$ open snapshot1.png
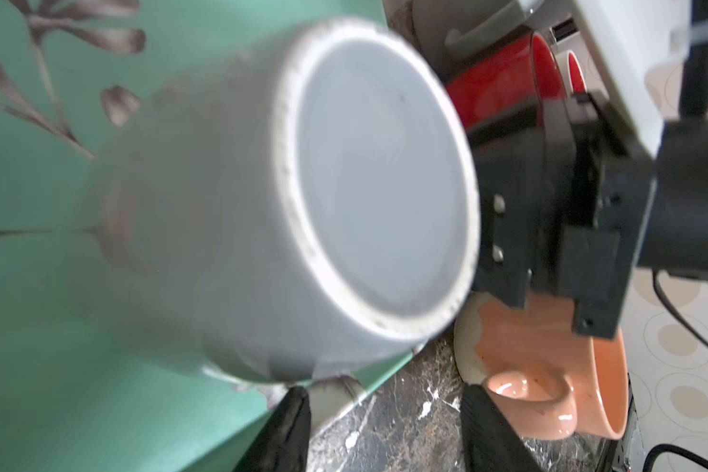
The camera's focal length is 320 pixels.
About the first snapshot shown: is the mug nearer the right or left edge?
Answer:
right
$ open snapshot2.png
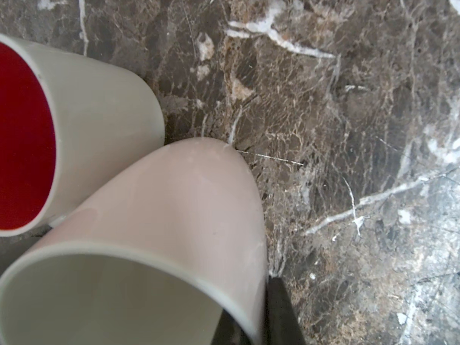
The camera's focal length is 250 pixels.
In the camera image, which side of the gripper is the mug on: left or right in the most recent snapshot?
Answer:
left
